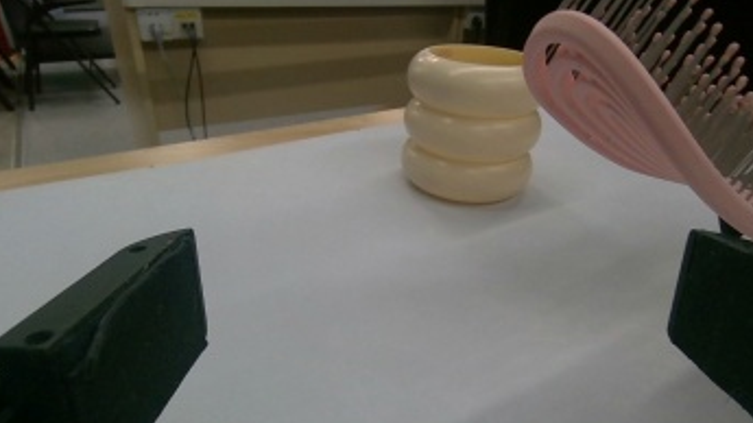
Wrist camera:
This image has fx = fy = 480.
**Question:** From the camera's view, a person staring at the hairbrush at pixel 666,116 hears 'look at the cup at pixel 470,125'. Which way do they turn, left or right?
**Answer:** Left

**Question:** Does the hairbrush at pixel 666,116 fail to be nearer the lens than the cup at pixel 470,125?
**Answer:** No

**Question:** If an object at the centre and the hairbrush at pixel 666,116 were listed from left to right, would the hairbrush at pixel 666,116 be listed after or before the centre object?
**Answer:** After

